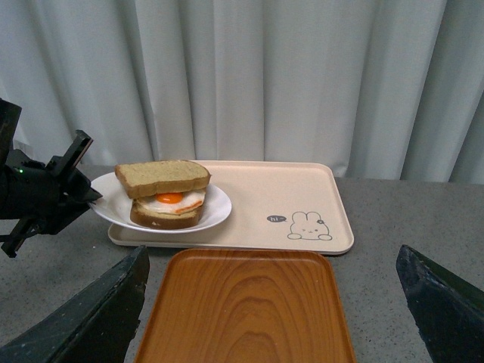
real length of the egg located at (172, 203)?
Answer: roughly 9.1cm
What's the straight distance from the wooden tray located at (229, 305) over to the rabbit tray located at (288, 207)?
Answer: roughly 22.4cm
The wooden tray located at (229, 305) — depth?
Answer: roughly 36.2cm
